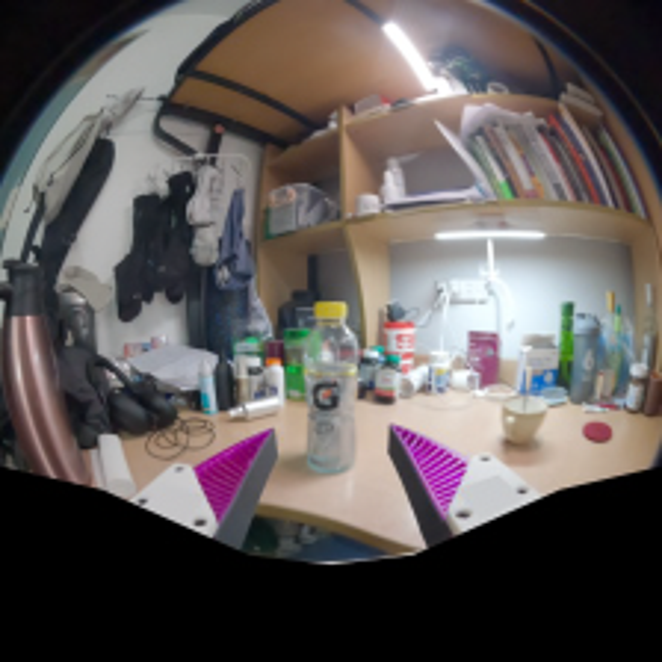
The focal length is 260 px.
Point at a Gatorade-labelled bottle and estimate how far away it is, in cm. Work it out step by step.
Pixel: (332, 347)
Endpoints: (308, 387), (356, 387)
Size in the image = 356 − 308 = 48 px
Physical size ≈ 5.9 cm
Depth = focal length × physical size ÷ size in the image = 260 × 5.9 ÷ 48 = 32.0 cm
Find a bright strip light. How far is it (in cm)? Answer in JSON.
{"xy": [471, 231], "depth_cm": 53.8}
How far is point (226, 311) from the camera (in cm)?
75.7
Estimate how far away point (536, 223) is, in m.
0.46
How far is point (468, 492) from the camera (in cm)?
6.7
